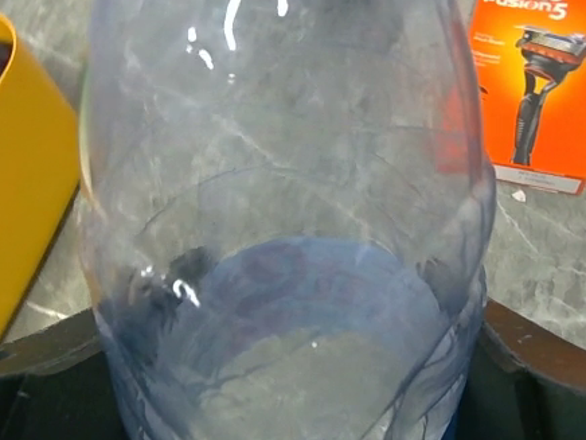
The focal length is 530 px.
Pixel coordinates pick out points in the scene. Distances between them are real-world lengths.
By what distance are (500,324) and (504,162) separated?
10.60 inches

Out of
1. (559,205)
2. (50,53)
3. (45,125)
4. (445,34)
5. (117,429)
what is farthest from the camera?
(50,53)

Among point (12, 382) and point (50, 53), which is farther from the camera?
point (50, 53)

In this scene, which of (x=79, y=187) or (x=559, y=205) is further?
(x=79, y=187)

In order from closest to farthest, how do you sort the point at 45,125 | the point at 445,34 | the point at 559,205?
the point at 559,205 → the point at 45,125 → the point at 445,34

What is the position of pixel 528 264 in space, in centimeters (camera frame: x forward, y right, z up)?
(32.9, 15.3, -2.9)

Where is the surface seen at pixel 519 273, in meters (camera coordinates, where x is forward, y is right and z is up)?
(0.328, 0.146, -0.035)

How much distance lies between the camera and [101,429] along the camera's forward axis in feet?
0.280

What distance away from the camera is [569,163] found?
0.327 metres

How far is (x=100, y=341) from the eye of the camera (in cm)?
9.2

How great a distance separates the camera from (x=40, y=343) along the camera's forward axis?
9.0 centimetres

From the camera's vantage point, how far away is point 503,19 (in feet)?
1.281

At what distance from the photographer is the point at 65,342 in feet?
0.298

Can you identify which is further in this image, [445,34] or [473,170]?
[445,34]

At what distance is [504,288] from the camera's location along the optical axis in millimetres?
326

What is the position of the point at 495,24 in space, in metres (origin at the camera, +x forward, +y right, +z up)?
(0.390, 0.157, 0.151)

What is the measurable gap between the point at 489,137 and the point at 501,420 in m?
0.304

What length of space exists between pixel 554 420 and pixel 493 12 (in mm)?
402

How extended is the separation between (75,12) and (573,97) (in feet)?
1.563

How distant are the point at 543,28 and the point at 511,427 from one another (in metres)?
0.386

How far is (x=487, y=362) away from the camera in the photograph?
84 mm

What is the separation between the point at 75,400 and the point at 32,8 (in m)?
0.595

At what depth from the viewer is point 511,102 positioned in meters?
0.357
